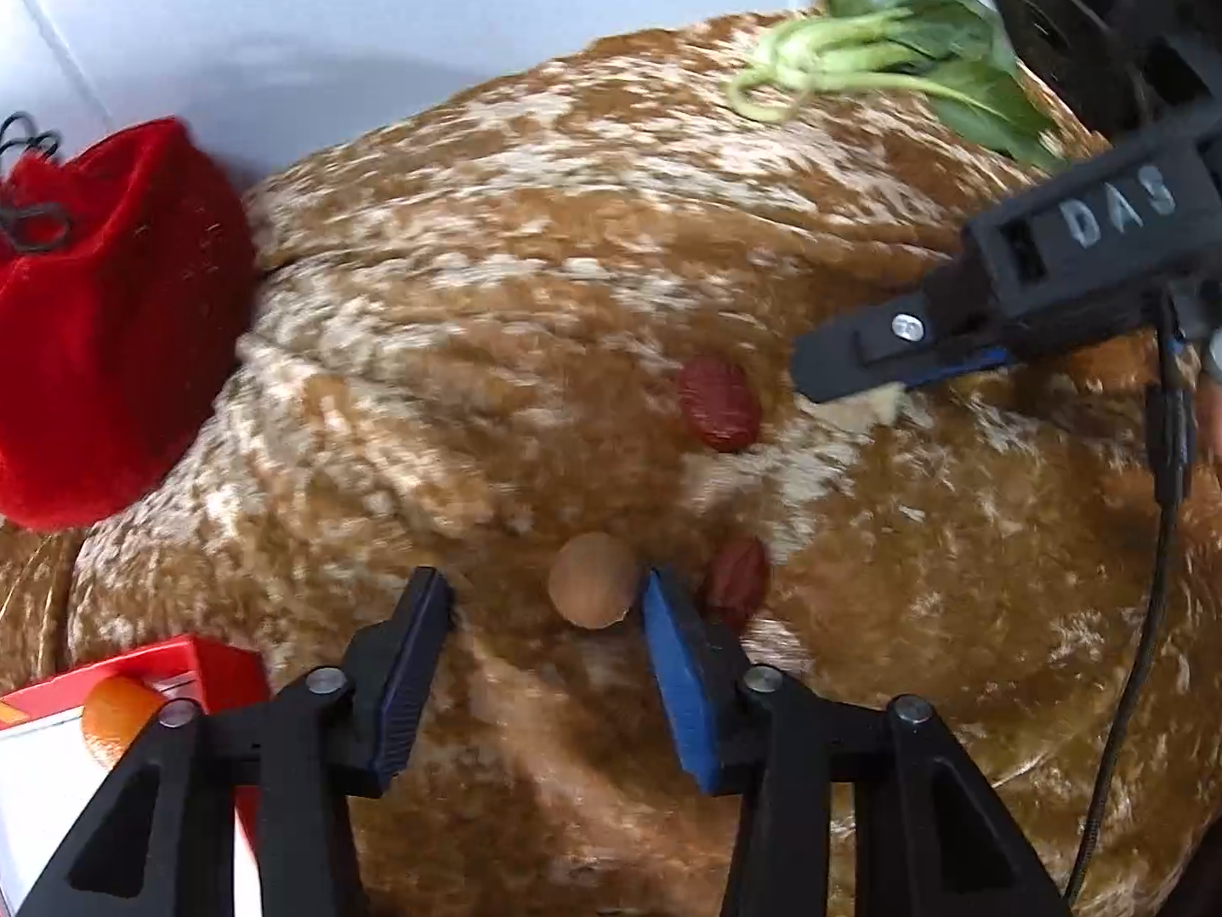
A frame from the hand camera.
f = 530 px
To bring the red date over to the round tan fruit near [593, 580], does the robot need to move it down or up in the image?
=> Down.
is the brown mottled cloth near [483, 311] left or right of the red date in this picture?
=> Left.
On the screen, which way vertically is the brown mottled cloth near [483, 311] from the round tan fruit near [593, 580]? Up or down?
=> Up.
